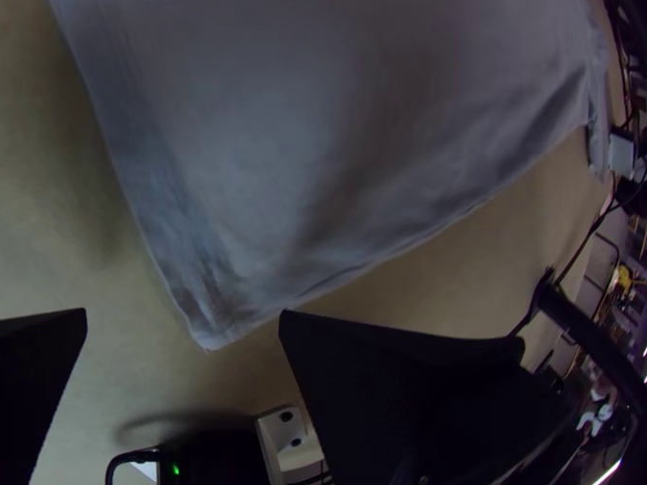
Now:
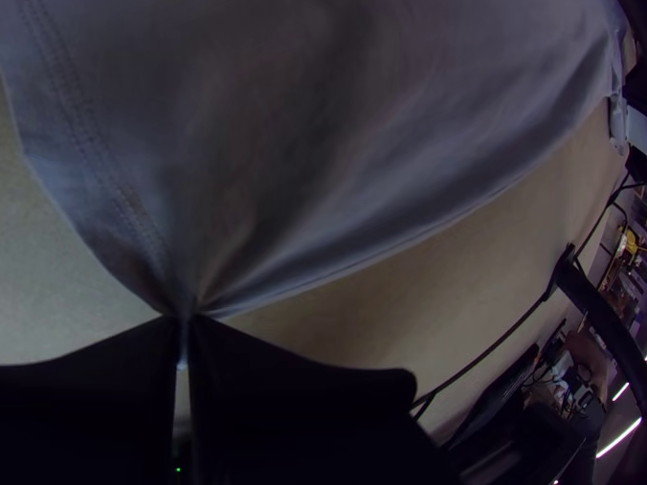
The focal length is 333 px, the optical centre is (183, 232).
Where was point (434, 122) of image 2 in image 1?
[406, 153]
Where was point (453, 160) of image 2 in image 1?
[423, 183]
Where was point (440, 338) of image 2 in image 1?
hidden
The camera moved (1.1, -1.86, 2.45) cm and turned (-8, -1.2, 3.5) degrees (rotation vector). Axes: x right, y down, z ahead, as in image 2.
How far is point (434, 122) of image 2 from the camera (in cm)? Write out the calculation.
In image 1: (406, 153)
Lens distortion: too large to triangulate
Depth ~ 8.3 cm
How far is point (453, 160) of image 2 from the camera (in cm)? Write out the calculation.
In image 1: (423, 183)
Lens distortion: too large to triangulate
Depth ~ 8.9 cm
